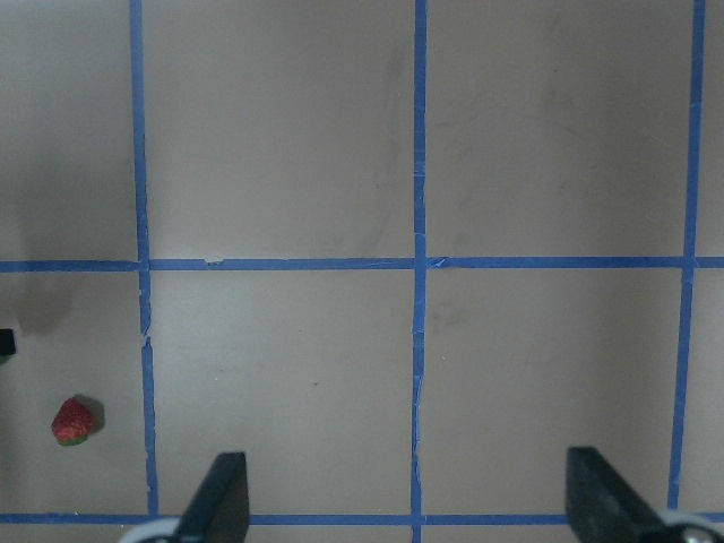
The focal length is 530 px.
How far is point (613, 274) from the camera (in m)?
0.460
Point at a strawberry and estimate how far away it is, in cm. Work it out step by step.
Location: (71, 427)
Edges: (59, 412), (85, 438)
Span in pixels = √((85 - 59)² + (438 - 412)²) = 37 px
Actual span ≈ 3.2 cm
Distance = focal length · actual span / span in pixels = 530 · 3.2 / 37 = 45.8 cm
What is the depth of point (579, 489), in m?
0.136
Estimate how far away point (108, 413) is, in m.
0.473
